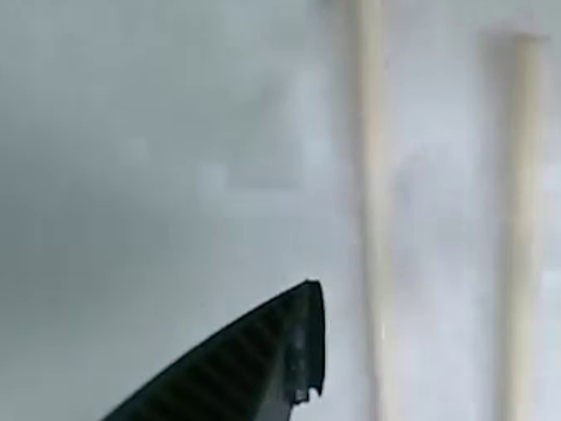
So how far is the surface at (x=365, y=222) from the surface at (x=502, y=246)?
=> 2.7 cm.
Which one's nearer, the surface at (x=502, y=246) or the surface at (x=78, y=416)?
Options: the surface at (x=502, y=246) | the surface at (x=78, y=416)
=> the surface at (x=502, y=246)
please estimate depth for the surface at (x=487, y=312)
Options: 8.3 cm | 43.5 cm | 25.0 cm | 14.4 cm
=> 14.4 cm
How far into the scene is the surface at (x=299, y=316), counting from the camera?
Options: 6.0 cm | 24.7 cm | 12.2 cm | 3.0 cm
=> 12.2 cm
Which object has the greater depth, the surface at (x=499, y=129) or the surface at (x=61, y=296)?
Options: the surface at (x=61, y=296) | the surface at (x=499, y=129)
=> the surface at (x=61, y=296)
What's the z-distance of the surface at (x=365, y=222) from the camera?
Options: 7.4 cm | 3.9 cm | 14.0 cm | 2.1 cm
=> 14.0 cm
